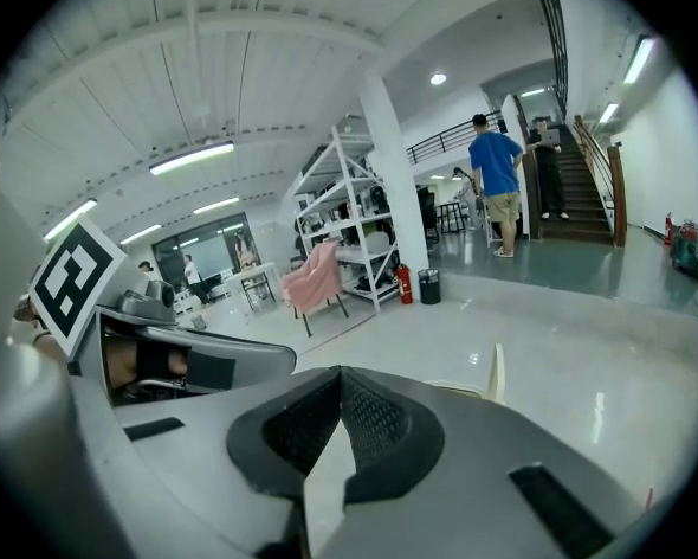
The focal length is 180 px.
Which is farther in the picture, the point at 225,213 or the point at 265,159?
the point at 225,213

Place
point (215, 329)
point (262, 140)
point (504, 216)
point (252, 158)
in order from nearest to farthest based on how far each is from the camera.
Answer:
point (504, 216) → point (262, 140) → point (215, 329) → point (252, 158)

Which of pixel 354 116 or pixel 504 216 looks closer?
pixel 504 216

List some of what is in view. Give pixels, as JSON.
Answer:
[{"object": "lid", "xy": [496, 370]}]

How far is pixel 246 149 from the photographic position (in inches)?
100.87

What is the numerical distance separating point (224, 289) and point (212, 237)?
5.715 feet

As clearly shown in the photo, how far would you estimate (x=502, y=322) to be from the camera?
1.185 metres

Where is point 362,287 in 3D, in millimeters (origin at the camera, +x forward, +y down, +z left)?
(2204, 95, -169)

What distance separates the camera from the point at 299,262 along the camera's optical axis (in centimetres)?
585.4

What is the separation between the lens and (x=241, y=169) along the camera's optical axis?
3202 millimetres

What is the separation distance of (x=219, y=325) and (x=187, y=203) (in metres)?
3.385

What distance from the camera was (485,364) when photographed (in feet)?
3.008

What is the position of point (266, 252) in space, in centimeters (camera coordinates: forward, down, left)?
(549.7, -88.0, 269.0)

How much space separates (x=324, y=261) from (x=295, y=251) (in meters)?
4.457

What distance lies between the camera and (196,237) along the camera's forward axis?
179.72 inches

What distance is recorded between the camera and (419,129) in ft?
19.786

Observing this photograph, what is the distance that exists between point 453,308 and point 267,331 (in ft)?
7.102

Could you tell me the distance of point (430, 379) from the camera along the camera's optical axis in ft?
3.169
